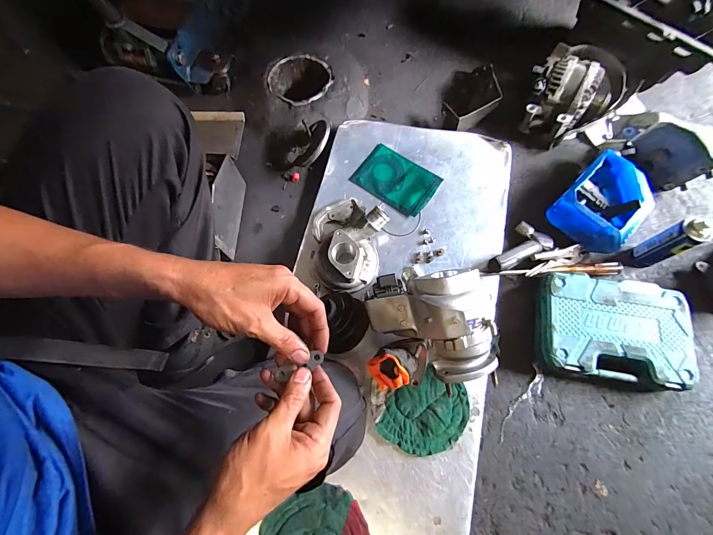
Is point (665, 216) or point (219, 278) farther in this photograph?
point (665, 216)

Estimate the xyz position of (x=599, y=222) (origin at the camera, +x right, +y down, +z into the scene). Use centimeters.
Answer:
(49.5, -9.2, 69.6)

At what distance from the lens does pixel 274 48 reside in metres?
0.95

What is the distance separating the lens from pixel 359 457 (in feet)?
2.00

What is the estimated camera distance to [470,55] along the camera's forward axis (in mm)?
956

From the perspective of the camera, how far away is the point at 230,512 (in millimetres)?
258

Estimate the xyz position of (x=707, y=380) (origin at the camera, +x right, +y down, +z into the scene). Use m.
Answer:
(0.681, 0.219, 0.663)

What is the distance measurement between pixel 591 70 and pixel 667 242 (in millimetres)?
401

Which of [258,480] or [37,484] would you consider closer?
[258,480]

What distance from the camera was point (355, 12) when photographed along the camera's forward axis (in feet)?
3.45

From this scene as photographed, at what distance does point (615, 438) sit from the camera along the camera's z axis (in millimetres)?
634

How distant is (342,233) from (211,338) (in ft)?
1.03

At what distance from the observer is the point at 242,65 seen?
988 mm

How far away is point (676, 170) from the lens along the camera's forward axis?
777mm

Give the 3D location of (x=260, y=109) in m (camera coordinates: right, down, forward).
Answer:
(-0.254, -0.417, 0.903)

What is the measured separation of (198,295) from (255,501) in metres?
0.17

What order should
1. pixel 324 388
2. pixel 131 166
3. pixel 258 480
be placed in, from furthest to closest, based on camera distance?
pixel 131 166 > pixel 324 388 > pixel 258 480

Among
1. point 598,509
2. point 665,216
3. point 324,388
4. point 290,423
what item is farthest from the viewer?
point 665,216

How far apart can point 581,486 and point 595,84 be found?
2.678 ft

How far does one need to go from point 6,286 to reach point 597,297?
849 millimetres

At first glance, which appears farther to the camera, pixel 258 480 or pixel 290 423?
pixel 290 423

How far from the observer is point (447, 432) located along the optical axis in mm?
607

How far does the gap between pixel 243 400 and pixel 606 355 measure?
2.107 ft
